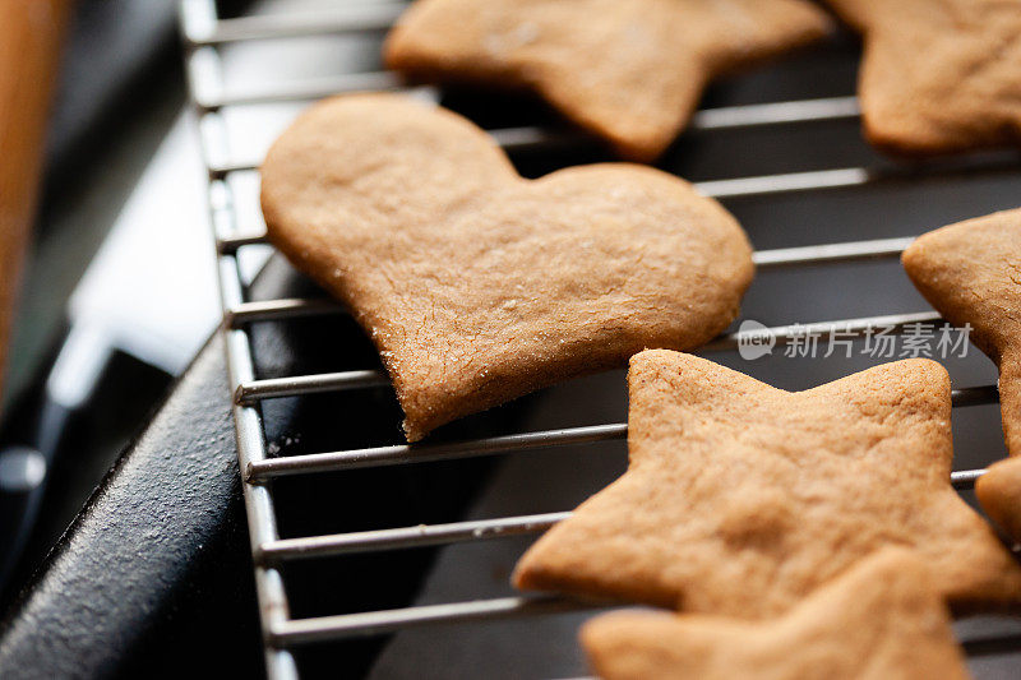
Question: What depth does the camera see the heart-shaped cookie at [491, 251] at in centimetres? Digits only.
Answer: 22.4

